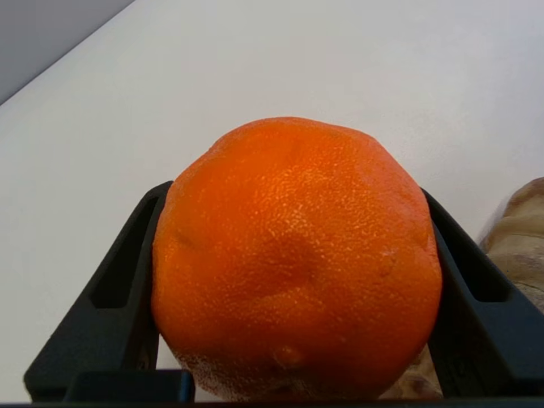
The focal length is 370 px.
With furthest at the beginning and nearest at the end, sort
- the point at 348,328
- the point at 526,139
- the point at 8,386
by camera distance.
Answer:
the point at 526,139, the point at 8,386, the point at 348,328

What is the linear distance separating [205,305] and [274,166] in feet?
0.098

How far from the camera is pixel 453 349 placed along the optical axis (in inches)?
3.16

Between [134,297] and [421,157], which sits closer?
[134,297]

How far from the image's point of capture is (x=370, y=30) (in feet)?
0.630

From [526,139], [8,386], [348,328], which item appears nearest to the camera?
[348,328]

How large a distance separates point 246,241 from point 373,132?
0.124 m

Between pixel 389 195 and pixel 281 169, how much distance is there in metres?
0.023

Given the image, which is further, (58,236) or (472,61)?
(472,61)

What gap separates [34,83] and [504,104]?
23.4 cm

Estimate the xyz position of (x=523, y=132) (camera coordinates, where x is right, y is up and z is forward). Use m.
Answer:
(0.115, 0.032, 0.170)

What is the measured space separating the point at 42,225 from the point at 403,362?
0.157 metres

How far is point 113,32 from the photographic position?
196 mm

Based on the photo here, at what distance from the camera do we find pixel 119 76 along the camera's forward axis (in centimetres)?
18.6

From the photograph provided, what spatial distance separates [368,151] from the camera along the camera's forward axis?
80mm

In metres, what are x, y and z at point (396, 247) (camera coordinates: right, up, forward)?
(0.024, -0.008, 0.070)

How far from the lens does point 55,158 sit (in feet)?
0.558

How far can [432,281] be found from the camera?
0.247 feet

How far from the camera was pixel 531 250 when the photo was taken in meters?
0.117

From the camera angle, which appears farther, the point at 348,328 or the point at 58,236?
the point at 58,236

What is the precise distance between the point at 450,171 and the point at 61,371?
6.34 inches

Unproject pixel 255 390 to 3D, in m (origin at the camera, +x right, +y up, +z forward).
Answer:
(-0.003, -0.038, 0.074)

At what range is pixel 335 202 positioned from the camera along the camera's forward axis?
6.9cm
